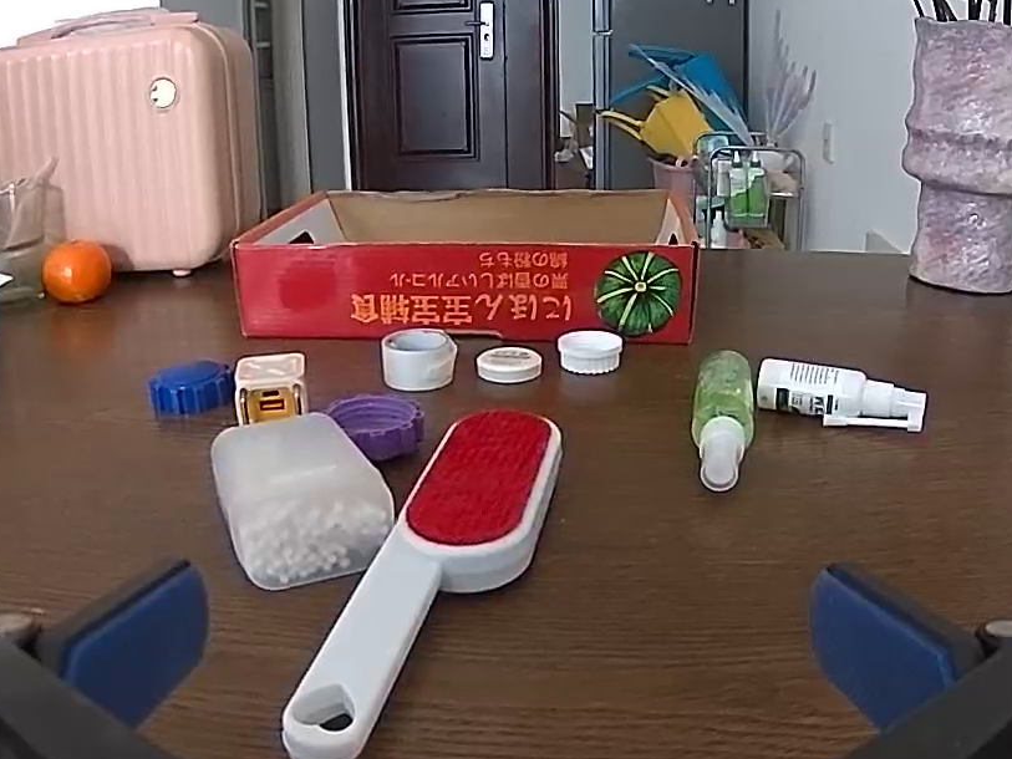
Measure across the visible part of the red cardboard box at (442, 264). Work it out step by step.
Actual size ≈ 32.5 cm
Edges: (231, 261), (694, 268)
Apparent size = sqrt((694 - 231)^2 + (268 - 261)^2) = 463 px
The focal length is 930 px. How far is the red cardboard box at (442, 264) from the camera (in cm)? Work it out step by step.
Depth = focal length * actual size / apparent size = 930 * 32.5 / 463 = 65.3 cm
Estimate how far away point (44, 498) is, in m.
0.429
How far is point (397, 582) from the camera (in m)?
0.332
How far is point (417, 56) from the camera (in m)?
4.923
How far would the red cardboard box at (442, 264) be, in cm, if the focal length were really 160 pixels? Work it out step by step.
Depth = focal length * actual size / apparent size = 160 * 32.5 / 463 = 11.2 cm
